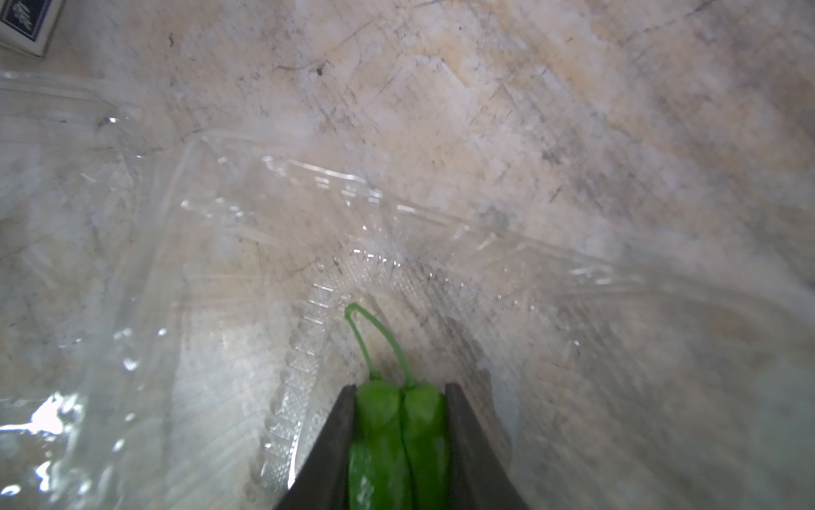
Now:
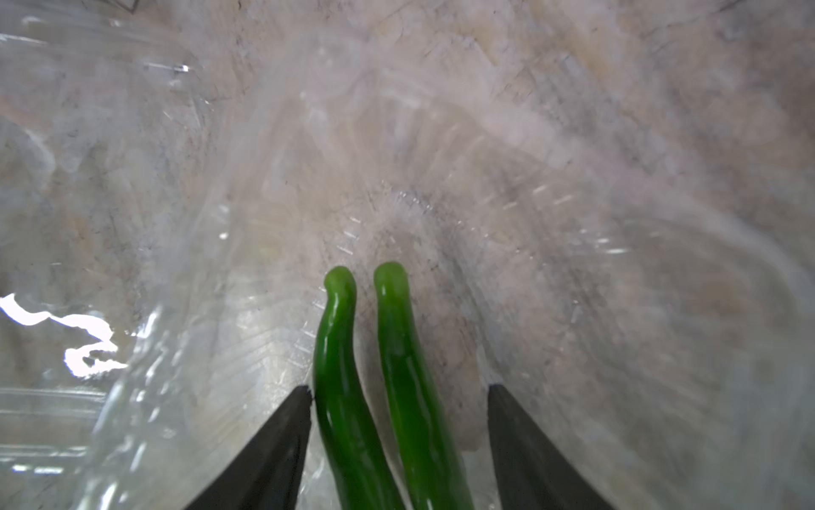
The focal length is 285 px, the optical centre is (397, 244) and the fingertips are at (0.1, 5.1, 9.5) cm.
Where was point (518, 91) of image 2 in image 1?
[495, 113]
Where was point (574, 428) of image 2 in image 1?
[604, 494]
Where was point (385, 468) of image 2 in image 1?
out of view
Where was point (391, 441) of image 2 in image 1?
out of view
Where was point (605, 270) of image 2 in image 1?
[615, 306]
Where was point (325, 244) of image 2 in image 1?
[293, 307]
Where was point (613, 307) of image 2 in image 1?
[628, 345]
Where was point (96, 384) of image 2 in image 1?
out of view
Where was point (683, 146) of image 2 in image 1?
[679, 157]
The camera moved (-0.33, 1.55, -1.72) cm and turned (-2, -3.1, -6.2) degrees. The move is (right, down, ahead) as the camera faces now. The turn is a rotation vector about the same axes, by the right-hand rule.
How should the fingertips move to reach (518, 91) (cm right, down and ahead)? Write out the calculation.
Same point in image 1: (495, 113)
Lens distortion: small, but non-square pixels can throw off triangulation
Depth ≈ 12.7 cm
Right of the camera ≈ 5.4 cm
Down from the camera ≈ -6.3 cm
From the fingertips = (right, down, depth) − fingertips = (5.4, -6.3, 12.7) − (0.1, 5.1, 9.5) = (5.3, -11.4, 3.2) cm
Between the fingers? no
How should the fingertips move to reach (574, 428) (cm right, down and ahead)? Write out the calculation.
Same point in image 1: (604, 494)
Lens distortion: small
With the camera's turn undone = (604, 494) rotated by (2, 3.1, 6.2) degrees = (593, 508)
Parallax in y = 508 − 428 = 80 px
Pixels from centre = 508 − 244 = 264 px
Depth = (focal length × move down − pixels from centre × move ahead) ÷ parallax = (285 × 1.55 − 264 × (-1.72)) ÷ 80 = (441.75 − (-454.08)) ÷ 80 = 895.83 ÷ 80 = 11.2 cm
Right of the camera ≈ 7.0 cm
Down from the camera ≈ 6.7 cm
From the fingertips = (right, down, depth) − fingertips = (7.0, 6.7, 11.2) − (0.1, 5.1, 9.5) = (6.9, 1.6, 1.7) cm
Between the fingers? no
